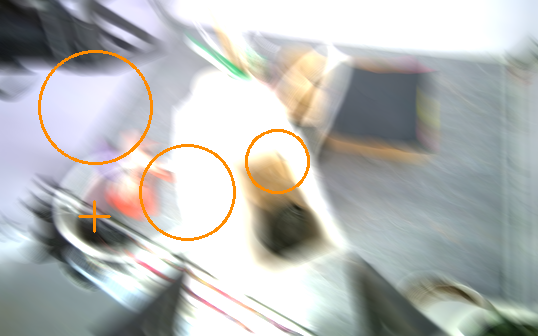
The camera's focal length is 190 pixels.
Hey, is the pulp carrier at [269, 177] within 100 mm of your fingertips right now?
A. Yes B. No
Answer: B
